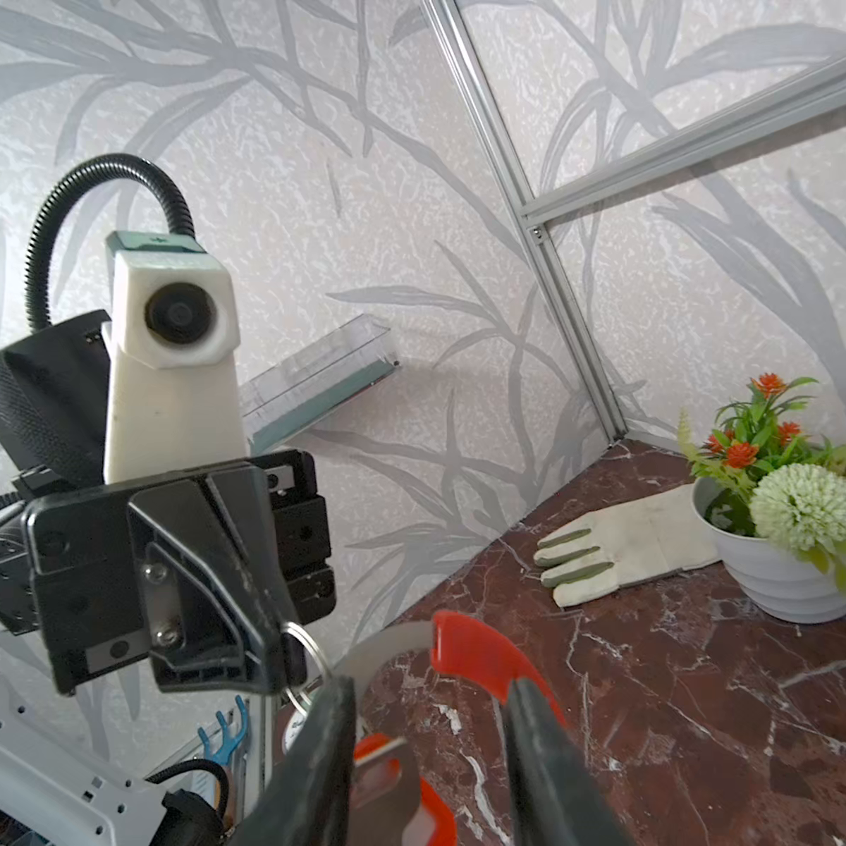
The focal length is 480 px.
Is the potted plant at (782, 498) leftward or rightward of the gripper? Right
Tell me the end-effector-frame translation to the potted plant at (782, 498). Right by 26.6 centimeters, down by 11.3 centimeters, forward by 22.6 centimeters
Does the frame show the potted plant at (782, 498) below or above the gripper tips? Above
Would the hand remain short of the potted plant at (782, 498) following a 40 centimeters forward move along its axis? No
